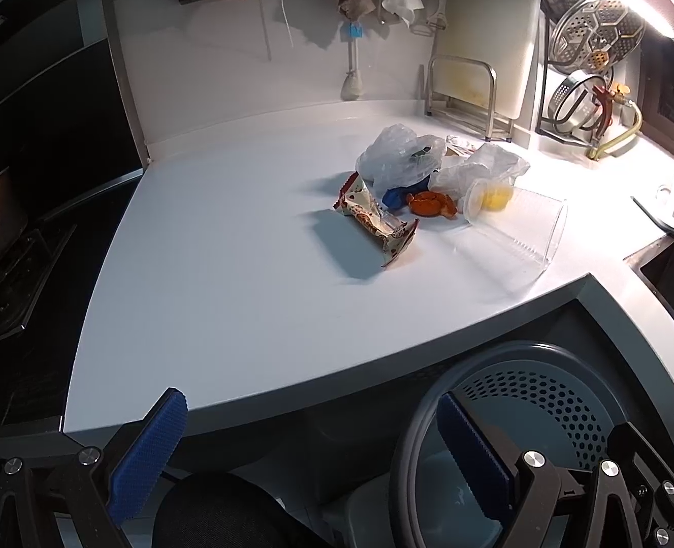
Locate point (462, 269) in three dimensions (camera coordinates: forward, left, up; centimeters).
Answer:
(24.9, -10.7, 0.5)

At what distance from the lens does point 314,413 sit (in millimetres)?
245

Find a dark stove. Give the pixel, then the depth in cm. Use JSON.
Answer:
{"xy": [45, 307], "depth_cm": 22.8}

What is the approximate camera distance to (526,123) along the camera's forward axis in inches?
20.57

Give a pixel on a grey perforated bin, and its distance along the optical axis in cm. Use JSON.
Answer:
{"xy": [536, 422], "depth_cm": 30.0}

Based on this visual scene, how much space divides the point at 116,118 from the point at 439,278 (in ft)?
1.930

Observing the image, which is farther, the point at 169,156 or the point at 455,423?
the point at 169,156

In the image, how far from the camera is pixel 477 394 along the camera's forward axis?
30.4 centimetres

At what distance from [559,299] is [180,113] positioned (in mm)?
698

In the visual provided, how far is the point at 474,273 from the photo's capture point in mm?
246

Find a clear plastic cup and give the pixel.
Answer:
(523, 223)

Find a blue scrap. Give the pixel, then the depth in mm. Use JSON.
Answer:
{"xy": [392, 196], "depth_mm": 298}

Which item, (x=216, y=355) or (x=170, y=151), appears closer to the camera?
(x=216, y=355)

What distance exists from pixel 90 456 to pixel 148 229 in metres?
0.332

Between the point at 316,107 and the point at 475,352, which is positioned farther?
the point at 316,107

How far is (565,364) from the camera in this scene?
0.831ft

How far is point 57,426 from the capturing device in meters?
0.132

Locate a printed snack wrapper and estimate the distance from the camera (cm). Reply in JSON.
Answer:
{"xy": [376, 217], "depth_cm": 27.9}

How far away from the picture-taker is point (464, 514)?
31.0 centimetres

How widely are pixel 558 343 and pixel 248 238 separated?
39.5cm

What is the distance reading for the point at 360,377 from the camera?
195 millimetres

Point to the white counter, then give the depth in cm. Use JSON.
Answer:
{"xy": [221, 279], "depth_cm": 24.7}

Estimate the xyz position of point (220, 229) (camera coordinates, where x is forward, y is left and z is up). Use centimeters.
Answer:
(30.7, 12.1, 4.8)
